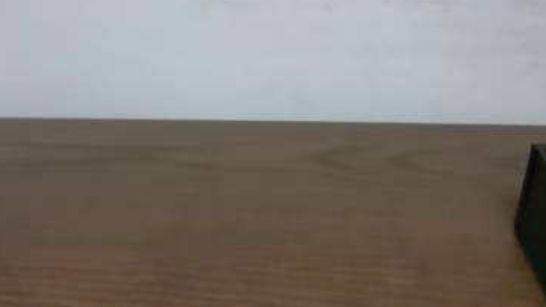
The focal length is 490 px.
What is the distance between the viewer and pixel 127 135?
24.67 inches

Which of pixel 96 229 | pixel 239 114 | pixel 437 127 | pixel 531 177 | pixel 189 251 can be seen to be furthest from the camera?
pixel 239 114

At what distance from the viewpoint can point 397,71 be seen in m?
0.600

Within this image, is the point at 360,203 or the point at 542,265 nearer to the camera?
the point at 542,265

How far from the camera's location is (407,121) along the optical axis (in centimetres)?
62.4

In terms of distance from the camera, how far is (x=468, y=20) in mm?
559

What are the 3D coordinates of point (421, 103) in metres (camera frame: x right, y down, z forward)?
(0.188, -0.063, 0.611)

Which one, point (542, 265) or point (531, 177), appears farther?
point (531, 177)

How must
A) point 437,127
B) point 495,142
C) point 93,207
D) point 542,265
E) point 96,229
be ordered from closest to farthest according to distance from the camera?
1. point 542,265
2. point 96,229
3. point 93,207
4. point 495,142
5. point 437,127

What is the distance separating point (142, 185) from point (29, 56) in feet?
0.970

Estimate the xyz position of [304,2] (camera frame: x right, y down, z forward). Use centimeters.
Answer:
(3.9, -17.5, 58.5)

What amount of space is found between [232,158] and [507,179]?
0.957 feet

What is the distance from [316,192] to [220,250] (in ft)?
0.389

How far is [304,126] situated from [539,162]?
32.2 centimetres

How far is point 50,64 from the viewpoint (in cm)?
67.7

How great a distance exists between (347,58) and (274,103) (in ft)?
0.363

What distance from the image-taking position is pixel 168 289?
1.189ft

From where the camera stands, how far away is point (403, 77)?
0.602 m

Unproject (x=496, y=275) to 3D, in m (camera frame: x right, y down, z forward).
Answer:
(0.168, 0.091, 0.346)

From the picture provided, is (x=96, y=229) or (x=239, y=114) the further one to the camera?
(x=239, y=114)

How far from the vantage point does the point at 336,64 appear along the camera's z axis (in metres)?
0.609

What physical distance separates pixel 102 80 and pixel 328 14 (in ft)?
1.016

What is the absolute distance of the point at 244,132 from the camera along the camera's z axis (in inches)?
24.14
